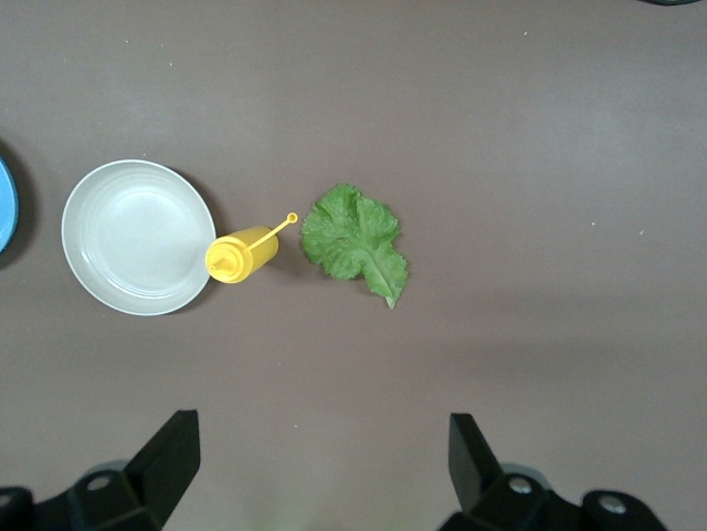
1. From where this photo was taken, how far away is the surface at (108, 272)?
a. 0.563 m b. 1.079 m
a
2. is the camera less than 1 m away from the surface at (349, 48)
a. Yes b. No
a
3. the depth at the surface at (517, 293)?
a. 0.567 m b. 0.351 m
a
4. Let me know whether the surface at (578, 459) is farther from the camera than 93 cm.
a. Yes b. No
b
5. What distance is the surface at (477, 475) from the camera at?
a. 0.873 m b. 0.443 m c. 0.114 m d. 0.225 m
c
